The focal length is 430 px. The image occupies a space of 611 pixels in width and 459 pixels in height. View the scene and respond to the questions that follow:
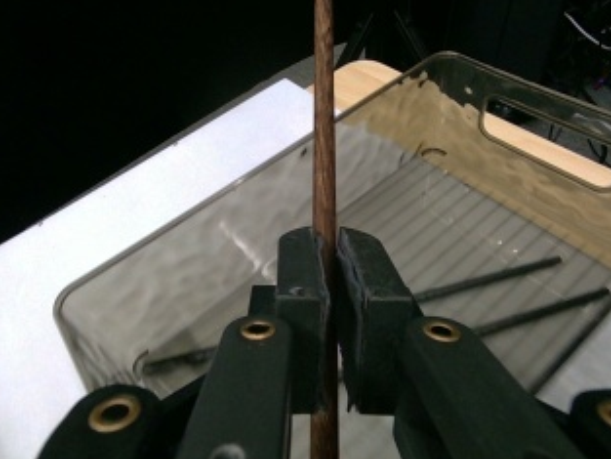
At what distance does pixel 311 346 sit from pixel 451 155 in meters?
0.268

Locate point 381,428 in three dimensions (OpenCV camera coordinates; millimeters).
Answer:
(36, 94, 203)

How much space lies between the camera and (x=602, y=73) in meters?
1.303

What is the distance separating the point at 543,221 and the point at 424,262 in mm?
78

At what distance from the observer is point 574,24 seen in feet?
3.699

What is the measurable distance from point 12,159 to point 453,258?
0.696 meters

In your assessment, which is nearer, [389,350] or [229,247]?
[389,350]

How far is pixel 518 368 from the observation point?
0.696 ft

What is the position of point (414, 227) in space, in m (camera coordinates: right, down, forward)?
(0.069, -0.001, 0.274)

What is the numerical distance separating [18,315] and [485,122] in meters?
0.332

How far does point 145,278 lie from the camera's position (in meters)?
0.209

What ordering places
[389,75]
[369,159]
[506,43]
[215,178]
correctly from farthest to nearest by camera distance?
[506,43] → [389,75] → [215,178] → [369,159]

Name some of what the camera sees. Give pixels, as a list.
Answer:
- thin brown chopstick [323, 114]

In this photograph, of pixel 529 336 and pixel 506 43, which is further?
pixel 506 43

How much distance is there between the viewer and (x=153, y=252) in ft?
0.665

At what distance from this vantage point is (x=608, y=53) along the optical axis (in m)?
1.239

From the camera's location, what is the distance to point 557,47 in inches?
45.69

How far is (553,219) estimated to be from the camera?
263 millimetres
